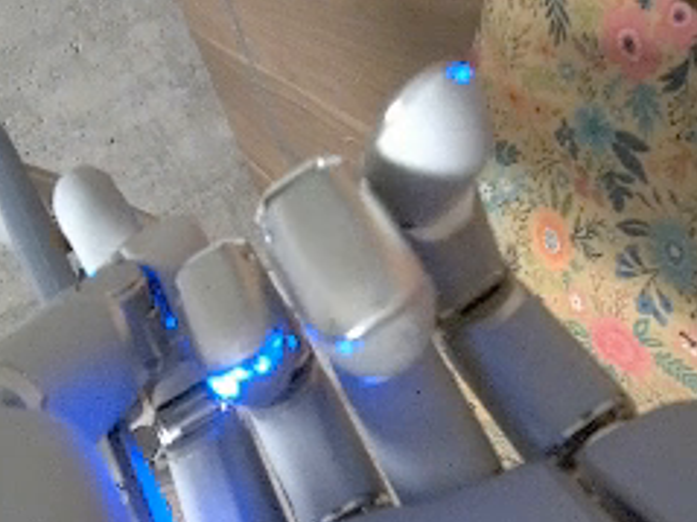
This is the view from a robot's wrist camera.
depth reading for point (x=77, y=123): 32.9 in
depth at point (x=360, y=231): 3.5 in
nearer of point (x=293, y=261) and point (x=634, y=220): point (x=293, y=261)
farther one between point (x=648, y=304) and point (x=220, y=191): point (x=220, y=191)
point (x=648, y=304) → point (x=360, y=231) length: 6.0 in
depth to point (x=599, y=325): 9.2 in
